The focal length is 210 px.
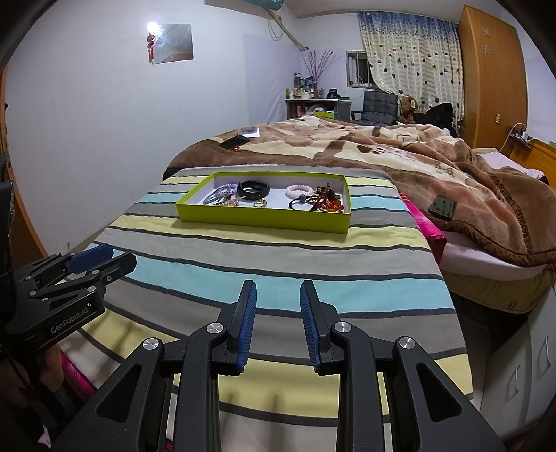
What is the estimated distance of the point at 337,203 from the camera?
0.343m

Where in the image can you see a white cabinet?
(521,365)

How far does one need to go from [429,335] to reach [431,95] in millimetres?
2758

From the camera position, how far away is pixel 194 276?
0.787 feet

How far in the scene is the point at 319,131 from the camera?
111.5 cm

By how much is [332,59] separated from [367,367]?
3.162m

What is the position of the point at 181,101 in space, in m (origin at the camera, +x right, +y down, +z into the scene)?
(-0.777, -1.086, 1.387)

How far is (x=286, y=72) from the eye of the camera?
2.181m

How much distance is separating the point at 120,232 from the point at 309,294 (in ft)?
1.286

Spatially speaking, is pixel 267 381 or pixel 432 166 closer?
pixel 267 381

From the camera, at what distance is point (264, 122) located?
224.4 cm

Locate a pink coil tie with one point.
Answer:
(299, 190)

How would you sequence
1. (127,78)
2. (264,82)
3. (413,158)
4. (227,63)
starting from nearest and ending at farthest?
1. (413,158)
2. (127,78)
3. (227,63)
4. (264,82)

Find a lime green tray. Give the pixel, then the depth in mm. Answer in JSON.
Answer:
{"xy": [264, 219], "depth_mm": 306}

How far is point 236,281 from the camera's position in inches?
9.18

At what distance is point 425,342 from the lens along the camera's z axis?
5.69 inches

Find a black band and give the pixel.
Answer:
[254, 190]

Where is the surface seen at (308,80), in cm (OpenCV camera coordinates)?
(44.1, -209.7, 236.3)

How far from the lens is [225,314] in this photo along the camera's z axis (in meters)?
0.090

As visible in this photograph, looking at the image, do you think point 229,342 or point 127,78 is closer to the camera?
point 229,342

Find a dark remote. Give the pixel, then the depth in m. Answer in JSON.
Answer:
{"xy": [442, 207], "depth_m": 0.483}

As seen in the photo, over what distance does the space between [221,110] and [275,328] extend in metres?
2.060
